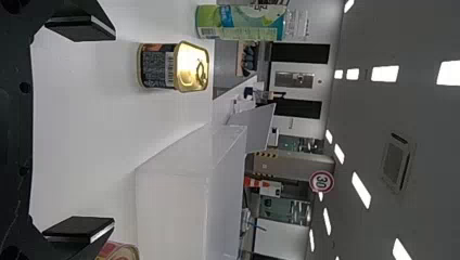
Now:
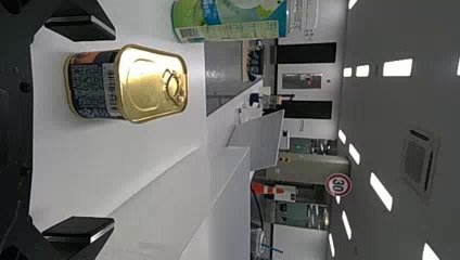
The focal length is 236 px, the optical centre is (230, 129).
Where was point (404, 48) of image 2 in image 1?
[390, 53]
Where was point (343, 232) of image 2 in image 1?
[323, 228]
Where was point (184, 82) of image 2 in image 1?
[207, 69]
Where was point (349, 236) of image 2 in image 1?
[329, 232]
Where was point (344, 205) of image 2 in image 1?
[326, 202]
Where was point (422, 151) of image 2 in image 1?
[400, 153]
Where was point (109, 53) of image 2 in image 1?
[169, 45]
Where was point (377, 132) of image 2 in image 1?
[361, 134]
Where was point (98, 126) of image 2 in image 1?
[149, 94]
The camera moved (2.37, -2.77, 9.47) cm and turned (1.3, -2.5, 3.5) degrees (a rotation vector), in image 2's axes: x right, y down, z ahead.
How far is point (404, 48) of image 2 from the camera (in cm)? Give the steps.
Same point in image 1: (390, 53)
Lens distortion: small
Without the rotation = (390, 53) rotated by (-1.3, 2.5, -3.5) degrees = (399, 46)
Disparity in x = 399 - 404 = -5 px, too small to triangulate
Depth by eye ≈ 413.5 cm
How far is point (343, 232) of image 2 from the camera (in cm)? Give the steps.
Same point in image 1: (323, 228)
Lens distortion: small
Without the rotation = (323, 228) rotated by (-1.3, 2.5, -3.5) degrees = (342, 230)
Disparity in y = 230 - 232 = -2 px, too small to triangulate
Depth by eye ≈ 764.7 cm
